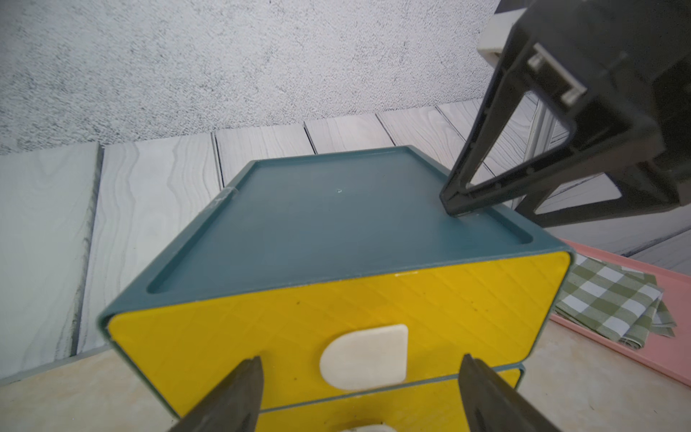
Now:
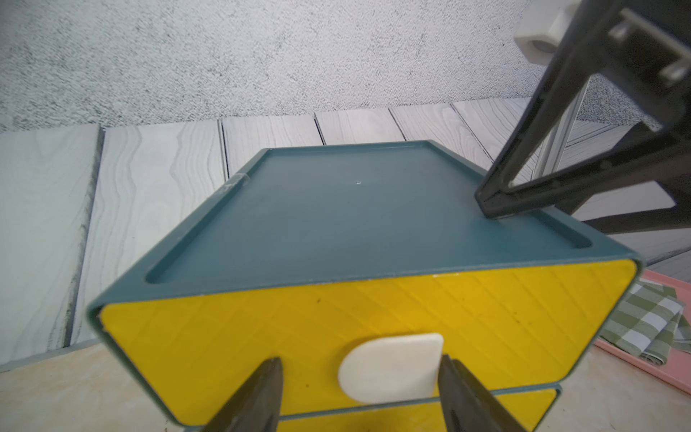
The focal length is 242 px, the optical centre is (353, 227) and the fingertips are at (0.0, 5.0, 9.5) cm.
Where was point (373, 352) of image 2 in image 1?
[348, 344]
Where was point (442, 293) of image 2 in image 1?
[405, 289]
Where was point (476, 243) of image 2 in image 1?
[438, 241]
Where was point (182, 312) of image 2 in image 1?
[180, 318]
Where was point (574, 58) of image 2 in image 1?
[505, 81]
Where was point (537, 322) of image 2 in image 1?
[493, 309]
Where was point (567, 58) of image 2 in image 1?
[501, 81]
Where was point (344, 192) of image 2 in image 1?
[327, 200]
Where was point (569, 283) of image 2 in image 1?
[514, 273]
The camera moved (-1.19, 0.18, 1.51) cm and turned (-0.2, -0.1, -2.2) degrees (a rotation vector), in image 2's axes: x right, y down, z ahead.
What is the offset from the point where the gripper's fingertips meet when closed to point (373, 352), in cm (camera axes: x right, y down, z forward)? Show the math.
In image 1: (348, 344)
Lens distortion: small
Corrected for the turn = (348, 344) rotated by (0.2, 0.1, 2.2) degrees = (344, 343)
Parallax in x = 344 - 373 = -29 px
Pixels from centre = 344 - 353 = -9 px
Depth = (focal length * move right - pixels from centre * move ahead) / parallax = (242 * (-1.19) - (-9) * 1.51) / (-29) = (-287.98 - (-13.59)) / (-29) = -274.39 / (-29) = 9.5 cm
Right of the camera: about 0.8 cm
Down from the camera: about 4.5 cm
Offset = (right, down, depth) - fingertips = (0.8, 4.5, 9.5) - (0.0, 5.0, 9.5) = (0.8, -0.5, 0.0) cm
If I closed now, would that point be between the fingertips? yes
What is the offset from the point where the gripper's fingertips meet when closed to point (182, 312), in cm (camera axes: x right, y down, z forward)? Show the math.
In image 1: (180, 318)
Lens distortion: small
Corrected for the turn = (180, 318) rotated by (0.2, 0.1, 2.2) degrees = (178, 310)
Parallax in x = 178 - 182 = -4 px, too small to triangulate
Estimated depth: about 7.7 cm
Right of the camera: about -5.5 cm
Down from the camera: about 2.5 cm
Offset = (right, down, depth) - fingertips = (-5.5, 2.5, 7.7) - (0.0, 5.0, 9.5) = (-5.5, -2.5, -1.8) cm
If I closed now, would that point be between the fingertips? no
